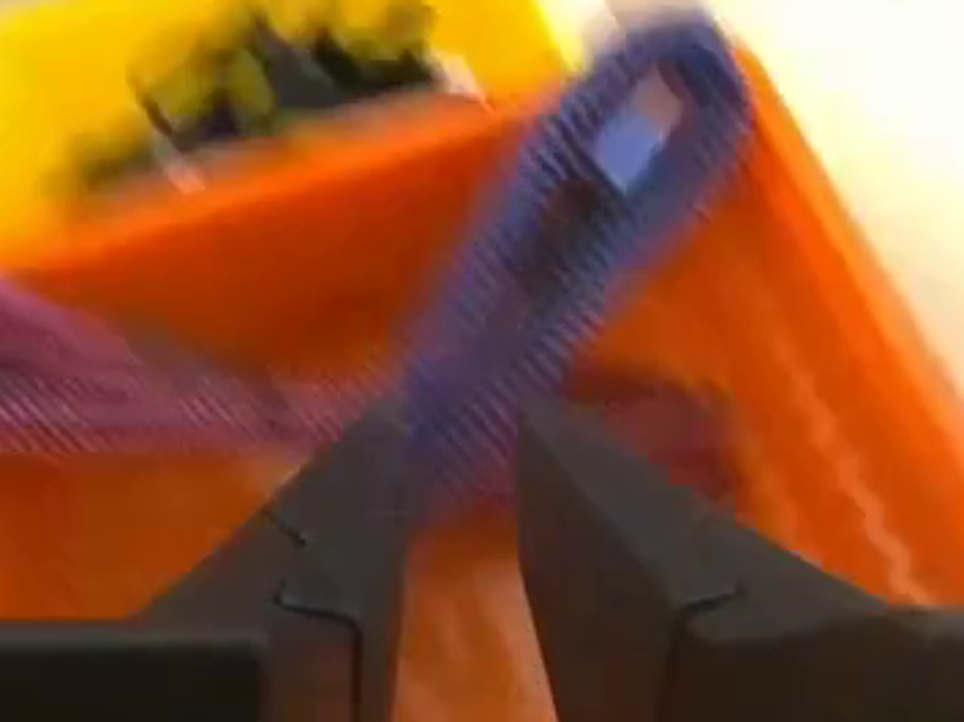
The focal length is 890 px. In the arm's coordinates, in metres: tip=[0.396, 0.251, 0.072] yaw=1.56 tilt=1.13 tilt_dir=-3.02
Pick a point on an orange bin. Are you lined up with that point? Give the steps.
Orange bin: pixel (796, 415)
Spot straight below the gripper: (551, 674)
Error right in the image: about 0.049 m
Error up in the image: about 0.021 m
Image right, in the arm's axes = (cos(yaw), sin(yaw)) = (cos(1.56), sin(1.56)) = (0.011, 1.000)
Image up, in the arm's axes = (-sin(yaw), cos(yaw)) = (-1.000, 0.011)
Move = error right * image right + error up * image up = 0.049 * (0.011, 1.000) + 0.021 * (-1.000, 0.011) = (-0.020, 0.049) m
Target = tip + move = (0.396, 0.251) + (-0.020, 0.049) = (0.376, 0.300) m
Distance to move = sqrt((-0.020)^2 + 0.049^2) = 0.053 m
Lined up (within 0.02 m)? 0.053 >= 0.02, so no
